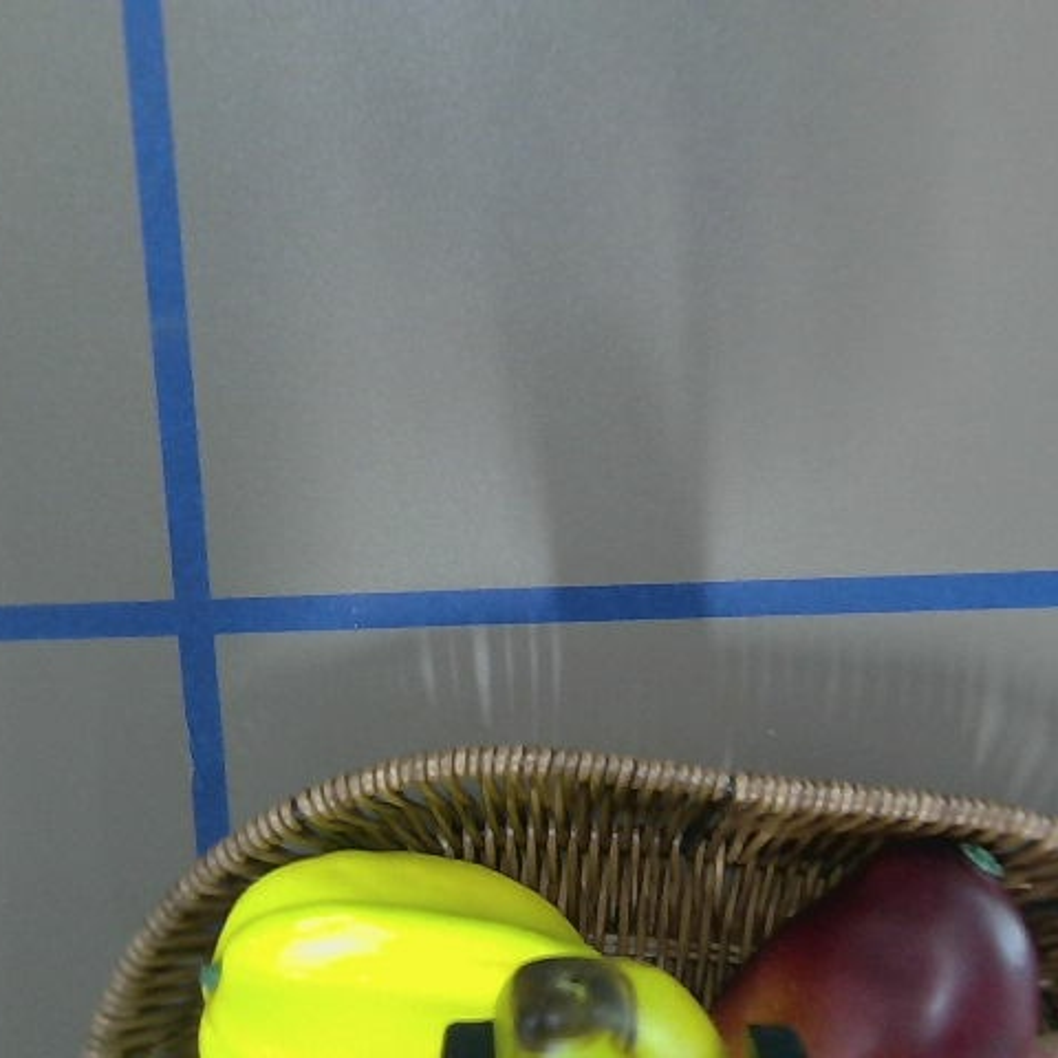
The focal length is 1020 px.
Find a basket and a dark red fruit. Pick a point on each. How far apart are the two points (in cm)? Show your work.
Basket: at (675, 865), depth: about 27.1 cm
Dark red fruit: at (911, 964), depth: about 22.2 cm
Gap in the image plane: about 4.5 cm
Depth gap = 27.1 - 22.2 = 4.9 cm
Total distance = sqrt(gap in the image plane^2 + depth gap^2) = sqrt(4.5^2 + 4.9^2) = 6.7 cm
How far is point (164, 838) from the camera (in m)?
0.288
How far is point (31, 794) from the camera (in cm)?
28.7
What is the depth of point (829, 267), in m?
0.259
